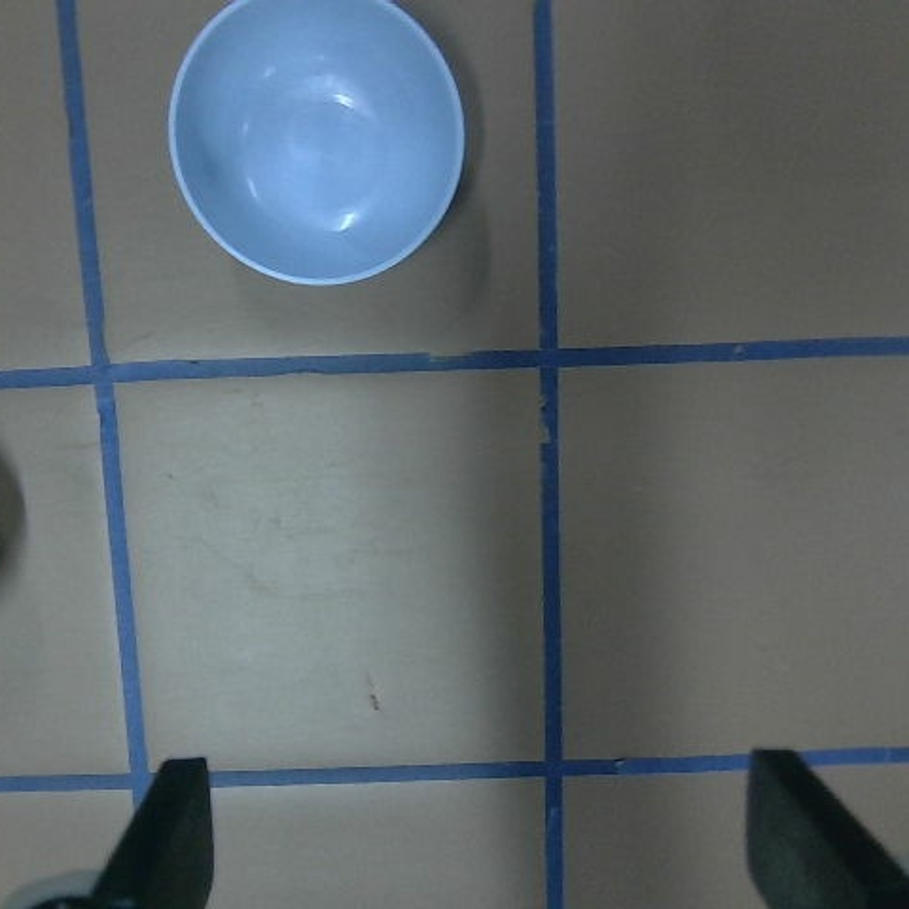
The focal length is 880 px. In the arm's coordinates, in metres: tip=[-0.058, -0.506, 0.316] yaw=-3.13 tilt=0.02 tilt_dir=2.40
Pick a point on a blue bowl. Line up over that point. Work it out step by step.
Blue bowl: at (319, 139)
Going straight down, the gripper lands at: (423, 486)
Gap right in the picture ≈ -0.049 m
Gap up in the picture ≈ 0.184 m
Picture right, in the arm's axes = (cos(yaw), sin(yaw)) = (cos(-3.13), sin(-3.13)) = (-1.000, -0.012)
Picture up, in the arm's axes = (-sin(yaw), cos(yaw)) = (0.012, -1.000)
Move = gap right · picture right + gap up · picture up = -0.049 · (-1.000, -0.012) + 0.184 · (0.012, -1.000) = (0.051, -0.183) m
New position = tip + move = (-0.058, -0.506) + (0.051, -0.183) = (-0.007, -0.689) m
Length of the move = √(0.051² + (-0.183)²) = 0.190 m
Lined up before moving (within 0.02 m)? 0.190 ≥ 0.02, so no
